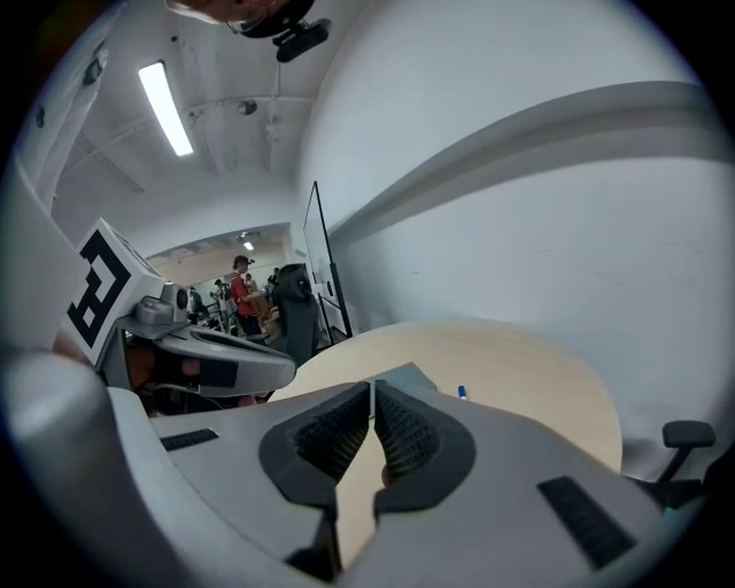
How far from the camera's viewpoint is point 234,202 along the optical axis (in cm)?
247.7

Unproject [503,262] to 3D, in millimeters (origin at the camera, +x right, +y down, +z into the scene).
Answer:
(564, -136, 620)

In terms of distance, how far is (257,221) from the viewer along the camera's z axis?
2.74 m

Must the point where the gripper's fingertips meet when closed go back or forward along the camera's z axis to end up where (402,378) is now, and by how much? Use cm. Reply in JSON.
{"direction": "forward", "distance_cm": 38.5}

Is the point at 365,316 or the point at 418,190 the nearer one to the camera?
the point at 418,190

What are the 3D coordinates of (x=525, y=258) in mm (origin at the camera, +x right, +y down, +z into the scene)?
(607, -139, 537)

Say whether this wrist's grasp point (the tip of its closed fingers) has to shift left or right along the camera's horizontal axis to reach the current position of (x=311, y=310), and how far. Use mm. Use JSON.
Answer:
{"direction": "left", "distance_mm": 289}

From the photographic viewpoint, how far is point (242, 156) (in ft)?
7.06

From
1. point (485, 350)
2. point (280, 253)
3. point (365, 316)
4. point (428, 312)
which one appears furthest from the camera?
point (280, 253)

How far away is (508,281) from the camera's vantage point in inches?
24.52

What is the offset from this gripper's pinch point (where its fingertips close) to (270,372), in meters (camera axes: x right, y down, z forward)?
(-0.063, 0.002, 0.001)

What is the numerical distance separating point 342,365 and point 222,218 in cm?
350.4

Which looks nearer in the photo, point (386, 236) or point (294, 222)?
point (386, 236)

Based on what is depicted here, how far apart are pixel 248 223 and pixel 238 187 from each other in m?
0.75

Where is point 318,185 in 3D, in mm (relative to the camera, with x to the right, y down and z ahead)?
(-607, -1295, 1816)

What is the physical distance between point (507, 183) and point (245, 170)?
398.7 centimetres

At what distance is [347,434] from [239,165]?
416.2cm

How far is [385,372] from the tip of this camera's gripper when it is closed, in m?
0.49

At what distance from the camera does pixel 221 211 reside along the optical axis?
2.38m

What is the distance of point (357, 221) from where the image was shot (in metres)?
1.50

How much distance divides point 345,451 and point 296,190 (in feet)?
12.28

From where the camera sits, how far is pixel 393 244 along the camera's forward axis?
48.23 inches

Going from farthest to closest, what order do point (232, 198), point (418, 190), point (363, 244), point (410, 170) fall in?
point (232, 198)
point (363, 244)
point (418, 190)
point (410, 170)

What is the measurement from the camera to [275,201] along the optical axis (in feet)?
9.33

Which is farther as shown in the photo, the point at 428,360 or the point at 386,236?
the point at 386,236

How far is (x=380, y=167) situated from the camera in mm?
877

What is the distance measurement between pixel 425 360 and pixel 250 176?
399.9cm
